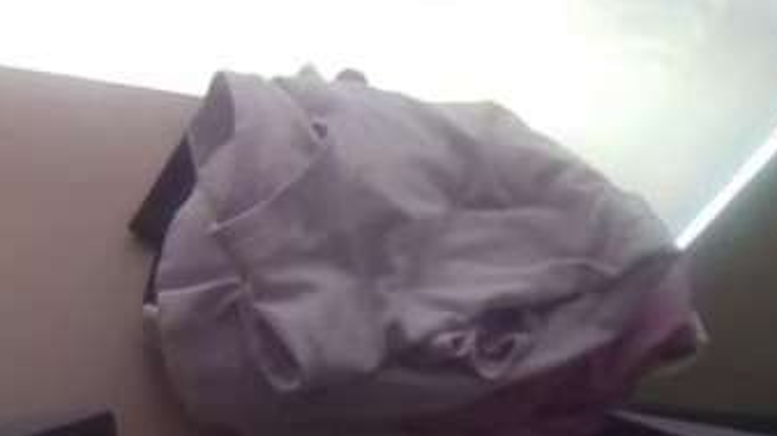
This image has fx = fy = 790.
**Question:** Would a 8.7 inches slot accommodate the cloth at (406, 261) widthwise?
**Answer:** nope

